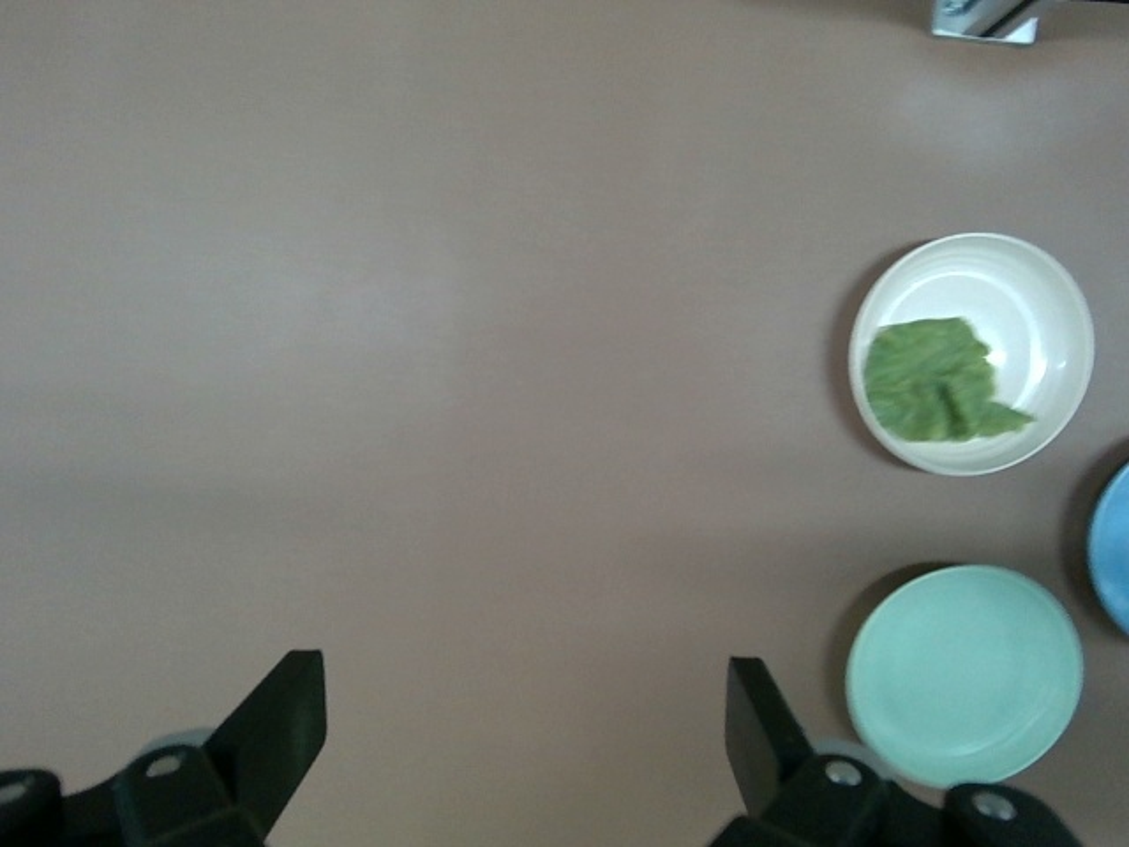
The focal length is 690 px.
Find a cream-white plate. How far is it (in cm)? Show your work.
Pixel: (1020, 300)
Endpoints: (849, 353), (1092, 353)
Span in the image = 1092 - 849 = 243 px
Physical span ≈ 20.4 cm
Depth = focal length × physical span / span in the image = 690 × 20.4 / 243 = 57.9 cm
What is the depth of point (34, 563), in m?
0.60
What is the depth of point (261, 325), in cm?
58.0
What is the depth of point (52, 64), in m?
0.56
